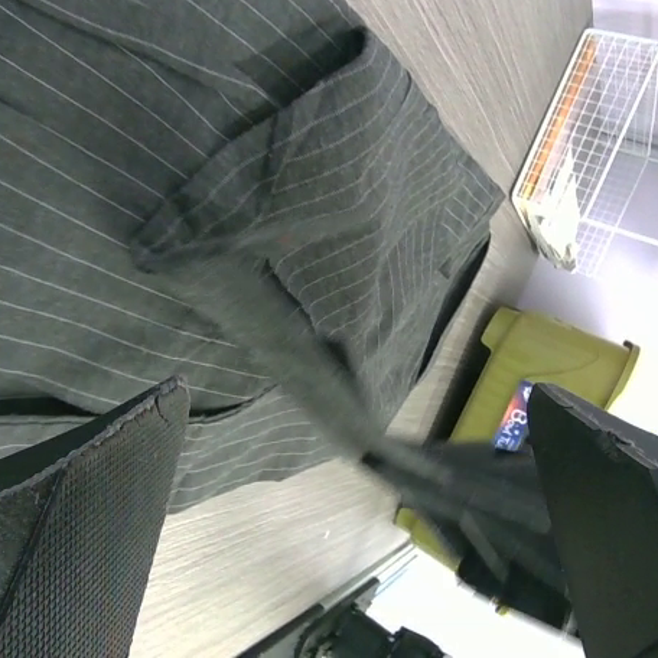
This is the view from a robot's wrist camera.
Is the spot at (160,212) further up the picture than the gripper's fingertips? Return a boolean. True
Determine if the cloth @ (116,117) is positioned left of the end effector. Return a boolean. True
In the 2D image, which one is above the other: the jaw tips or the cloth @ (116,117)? The cloth @ (116,117)
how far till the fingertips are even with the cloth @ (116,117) 87 millimetres
